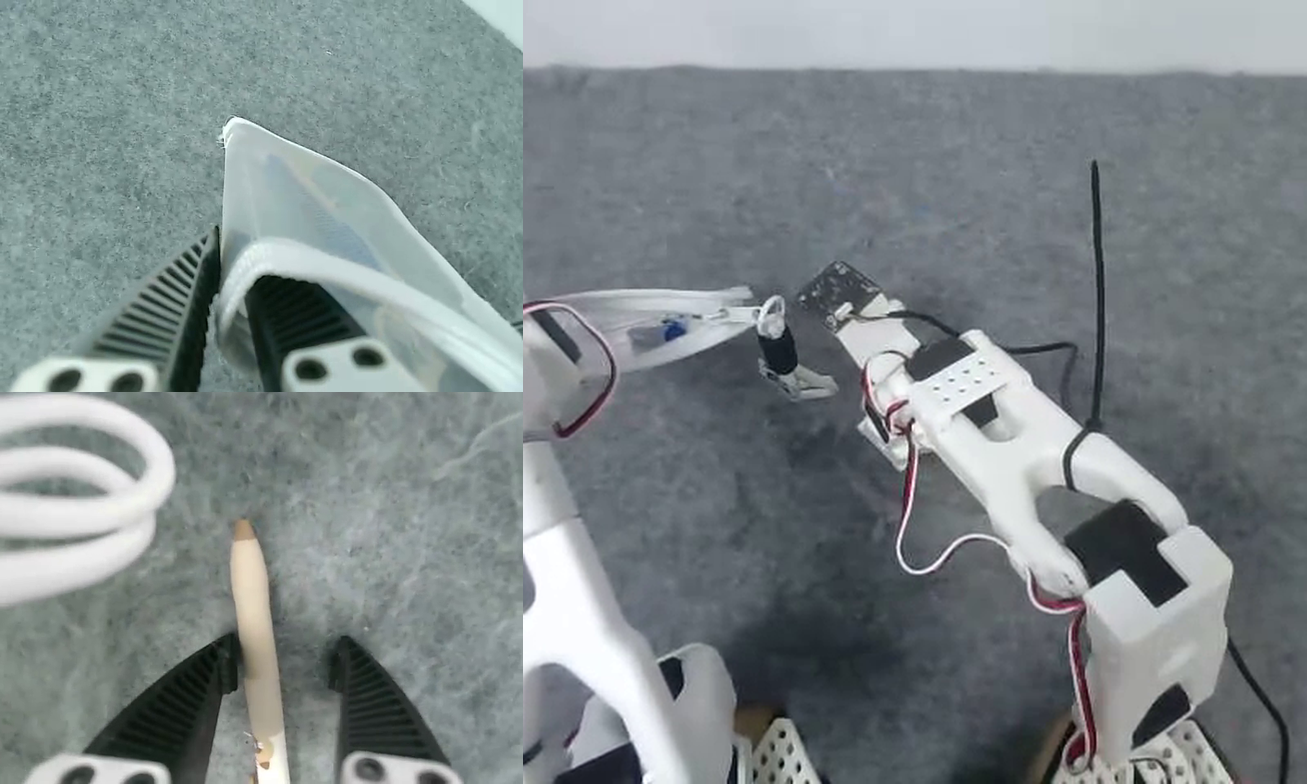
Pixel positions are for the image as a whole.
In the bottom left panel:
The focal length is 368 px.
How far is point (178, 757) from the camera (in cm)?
8.2
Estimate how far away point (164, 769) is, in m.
0.074
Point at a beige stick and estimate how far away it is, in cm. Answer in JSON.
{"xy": [253, 613], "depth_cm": 11.0}
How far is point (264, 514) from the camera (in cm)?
11.1
